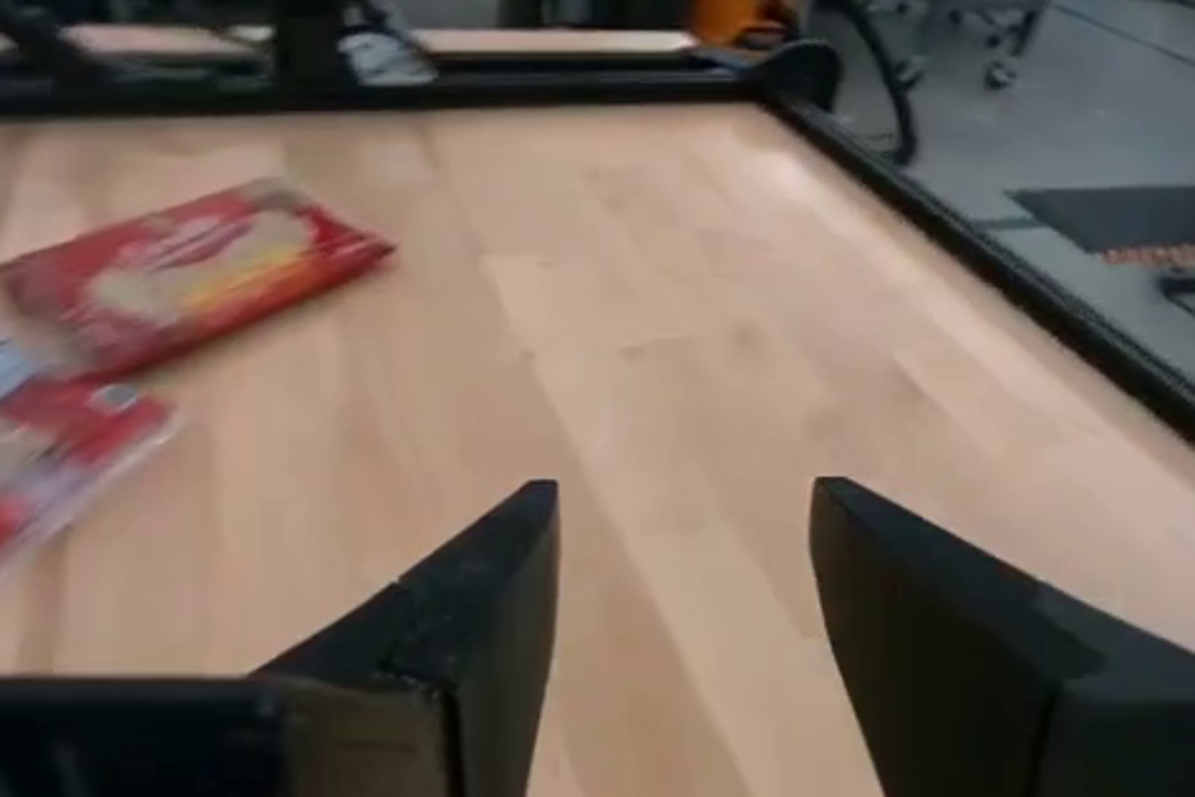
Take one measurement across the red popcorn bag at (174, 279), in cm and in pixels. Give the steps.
Actual size ≈ 14.1 cm
Edges: (48, 323), (341, 223)
Size in the image = √((341 − 48)² + (323 − 223)²) = 310 px
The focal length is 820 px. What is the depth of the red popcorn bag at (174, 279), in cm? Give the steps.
Depth = focal length × actual size ÷ size in the image = 820 × 14.1 ÷ 310 = 37.3 cm
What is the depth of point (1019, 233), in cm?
243.3
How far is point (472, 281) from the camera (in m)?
0.42
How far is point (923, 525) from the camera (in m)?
0.09
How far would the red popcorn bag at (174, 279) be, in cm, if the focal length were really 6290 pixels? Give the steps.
Depth = focal length × actual size ÷ size in the image = 6290 × 14.1 ÷ 310 = 286.1 cm
